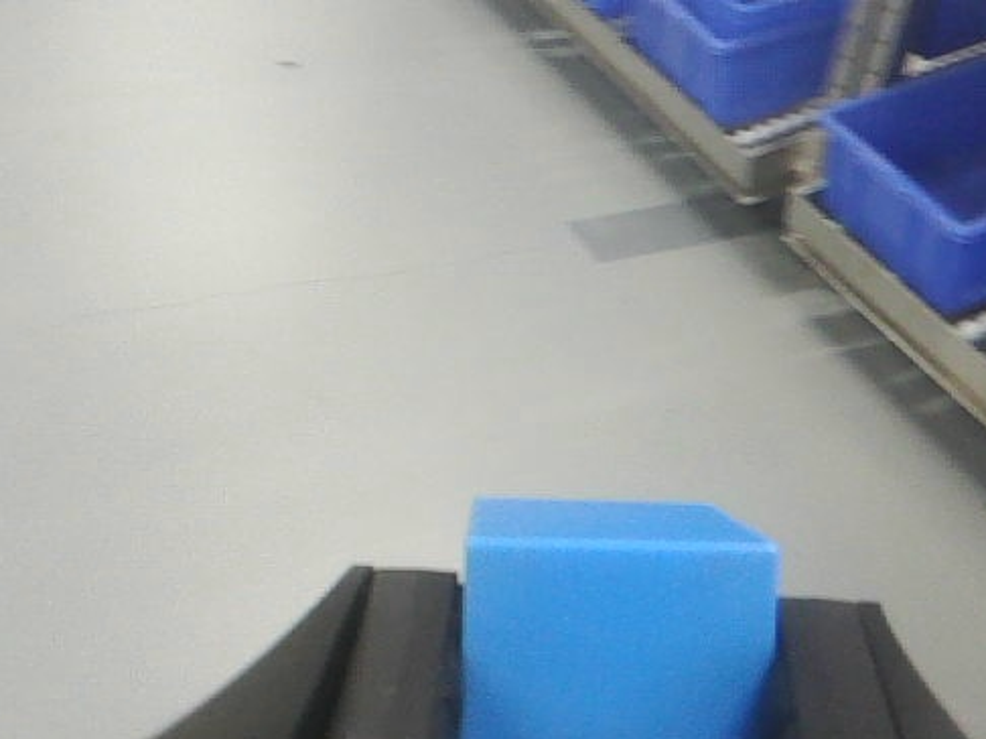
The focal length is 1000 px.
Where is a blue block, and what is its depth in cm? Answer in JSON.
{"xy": [619, 620], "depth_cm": 10.9}
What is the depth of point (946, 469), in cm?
152.1
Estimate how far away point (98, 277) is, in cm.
160.8
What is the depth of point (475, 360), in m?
1.432
